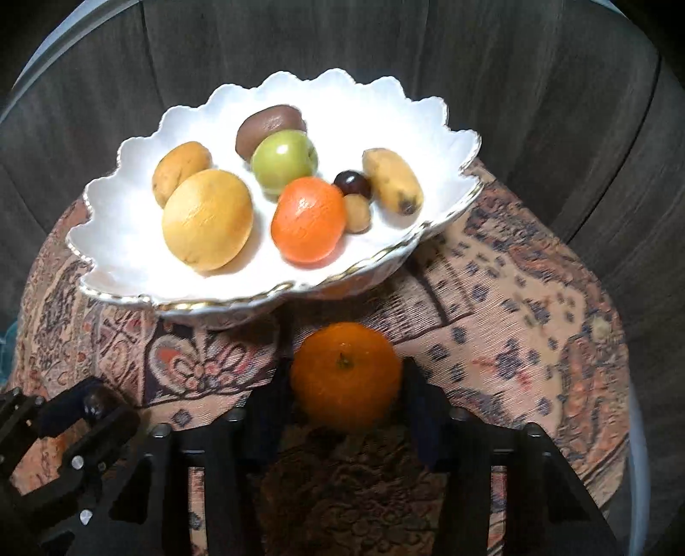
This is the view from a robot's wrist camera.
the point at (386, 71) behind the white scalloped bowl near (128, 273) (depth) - 23.1cm
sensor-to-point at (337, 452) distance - 10.6cm
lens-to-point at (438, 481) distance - 9.7cm
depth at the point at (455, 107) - 30.9cm
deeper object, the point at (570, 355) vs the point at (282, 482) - the point at (570, 355)
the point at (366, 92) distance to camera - 19.8cm
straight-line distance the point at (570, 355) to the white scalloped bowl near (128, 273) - 27.5cm
